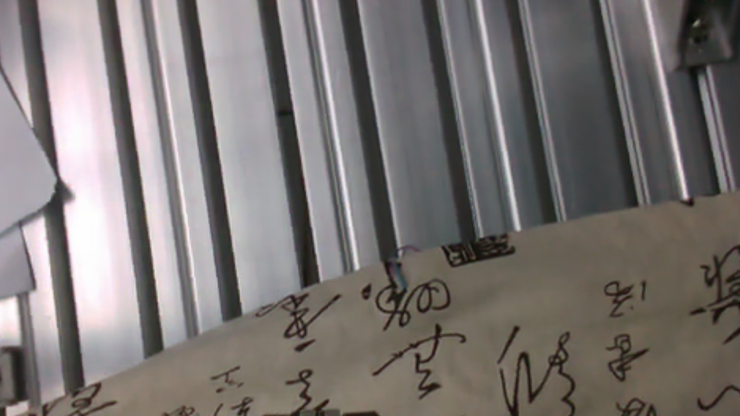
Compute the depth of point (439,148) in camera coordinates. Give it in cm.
35.0cm
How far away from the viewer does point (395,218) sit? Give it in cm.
34.6cm
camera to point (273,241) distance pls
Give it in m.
0.344m
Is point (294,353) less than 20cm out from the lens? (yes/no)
no
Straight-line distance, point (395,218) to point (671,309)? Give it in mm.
134mm
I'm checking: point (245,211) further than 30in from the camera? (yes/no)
no
